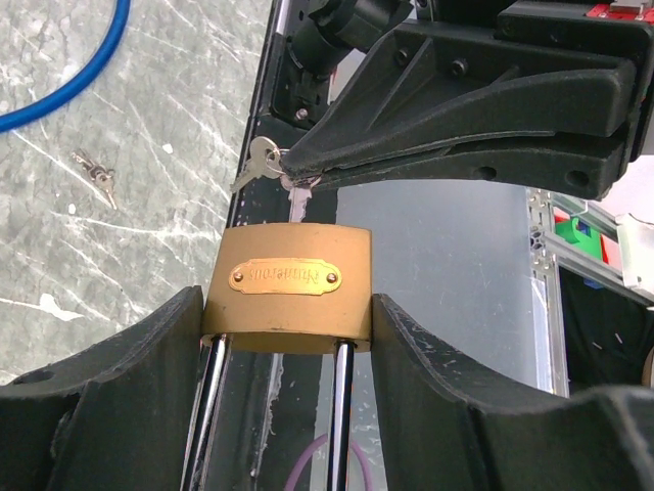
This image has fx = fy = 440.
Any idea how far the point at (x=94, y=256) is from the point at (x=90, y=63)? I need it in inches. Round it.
7 inches

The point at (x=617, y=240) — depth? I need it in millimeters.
907 millimeters

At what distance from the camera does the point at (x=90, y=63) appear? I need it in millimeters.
393 millimeters

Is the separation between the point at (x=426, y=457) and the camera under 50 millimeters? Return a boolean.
false

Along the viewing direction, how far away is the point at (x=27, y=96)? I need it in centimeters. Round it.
36 centimeters

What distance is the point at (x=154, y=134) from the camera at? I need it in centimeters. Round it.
42 centimeters

